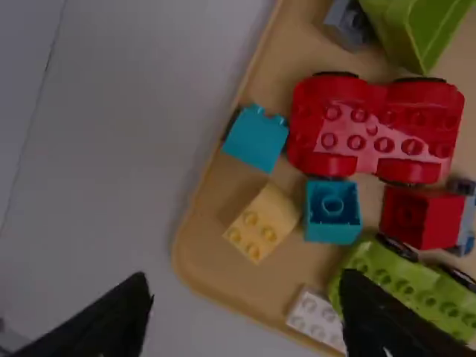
Along the tool axis, the white block at (316, 320) sits beyond the tool tip by 7.7 centimeters.
Measured from the fingertips, the teal block at (332, 212) is 10.4 centimeters away.
The yellow block at (262, 224) is positioned to the gripper's right.
Only counting the approach direction, the yellow block at (262, 224) is forward of the fingertip plane by 9.1 centimeters.
The lateral correction needed for the white block at (316, 320) is to the right.
For the arm to point straight at the white block at (316, 320), its up/down shift in the gripper's own frame is 11.5 centimeters down.
